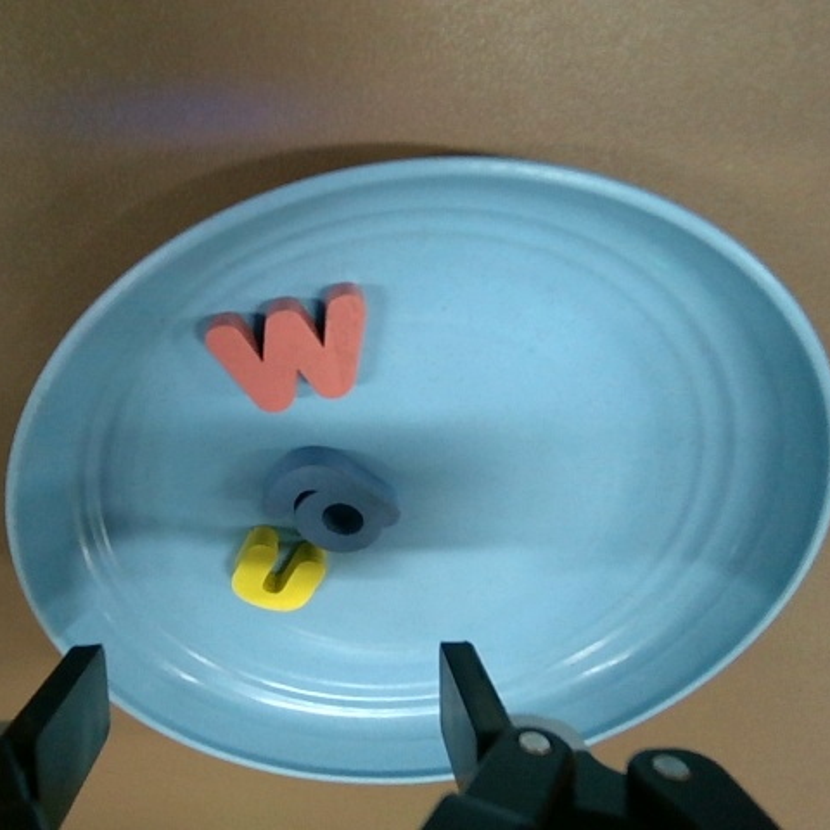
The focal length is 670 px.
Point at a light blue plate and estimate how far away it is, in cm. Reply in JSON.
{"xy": [593, 405], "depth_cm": 16.6}
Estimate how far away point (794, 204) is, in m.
0.14
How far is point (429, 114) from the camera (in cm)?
13.2
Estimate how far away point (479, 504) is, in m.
0.18
